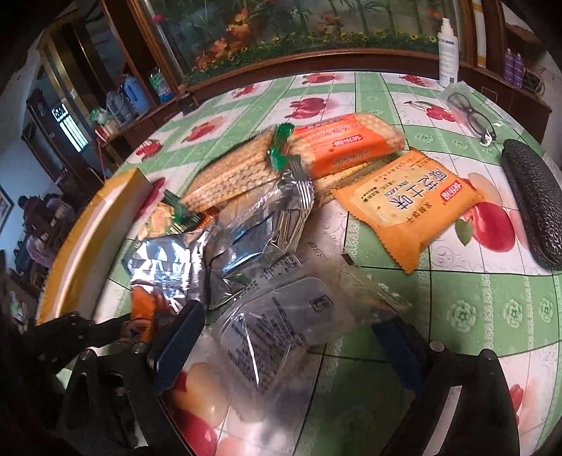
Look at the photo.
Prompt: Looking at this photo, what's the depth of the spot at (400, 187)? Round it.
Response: ~0.14 m.

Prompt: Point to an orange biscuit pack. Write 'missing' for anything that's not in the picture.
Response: (407, 207)

